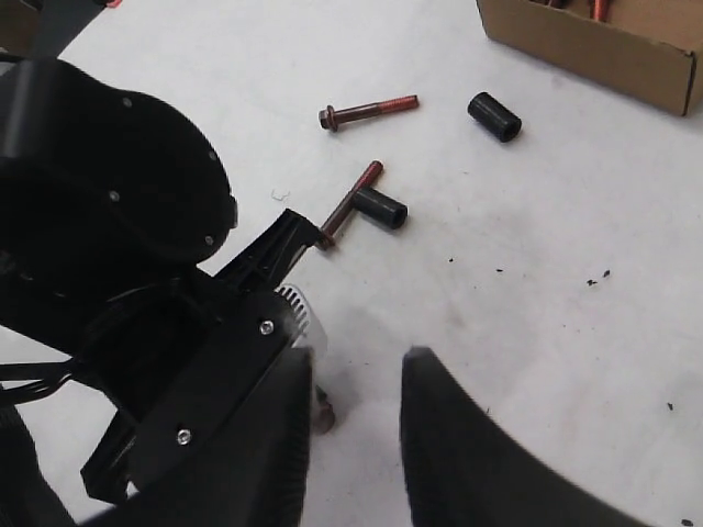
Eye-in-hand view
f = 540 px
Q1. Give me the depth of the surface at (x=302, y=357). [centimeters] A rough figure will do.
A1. 11

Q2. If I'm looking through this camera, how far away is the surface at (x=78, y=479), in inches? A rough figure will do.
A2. 14

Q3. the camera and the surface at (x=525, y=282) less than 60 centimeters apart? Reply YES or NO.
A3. YES.

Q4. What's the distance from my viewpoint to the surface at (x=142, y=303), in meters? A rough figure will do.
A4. 0.18

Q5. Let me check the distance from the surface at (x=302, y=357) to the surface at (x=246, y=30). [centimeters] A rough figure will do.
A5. 47

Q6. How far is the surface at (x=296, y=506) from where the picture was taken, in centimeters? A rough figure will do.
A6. 11

